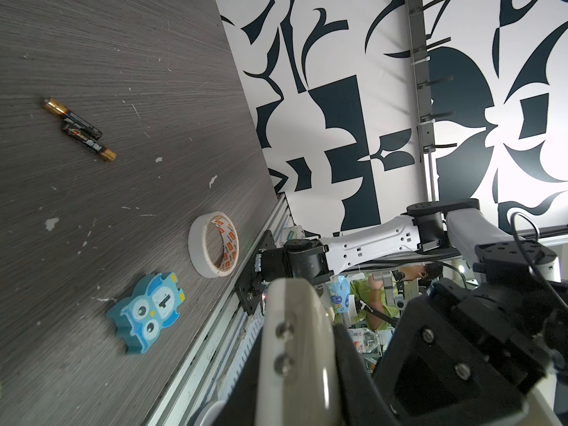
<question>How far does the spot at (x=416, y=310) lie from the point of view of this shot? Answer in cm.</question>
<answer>14.8cm</answer>
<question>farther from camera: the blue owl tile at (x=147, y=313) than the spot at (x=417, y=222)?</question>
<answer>no</answer>
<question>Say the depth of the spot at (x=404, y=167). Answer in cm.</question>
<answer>66.2cm</answer>
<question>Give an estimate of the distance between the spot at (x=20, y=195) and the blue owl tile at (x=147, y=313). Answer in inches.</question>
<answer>5.3in</answer>
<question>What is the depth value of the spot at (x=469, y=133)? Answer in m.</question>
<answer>0.591m</answer>
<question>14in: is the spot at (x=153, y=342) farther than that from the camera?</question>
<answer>no</answer>
